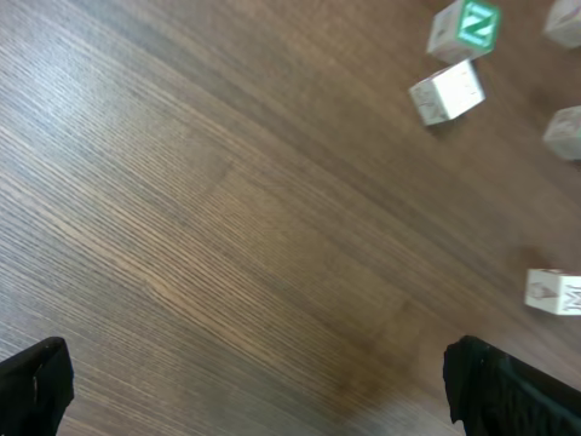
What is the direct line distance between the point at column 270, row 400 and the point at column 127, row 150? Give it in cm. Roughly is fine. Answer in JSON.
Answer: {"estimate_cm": 20}
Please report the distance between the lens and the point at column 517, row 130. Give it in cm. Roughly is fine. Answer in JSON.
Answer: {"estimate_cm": 32}
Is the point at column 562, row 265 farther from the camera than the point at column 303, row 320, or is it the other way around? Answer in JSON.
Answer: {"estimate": "point at column 562, row 265"}
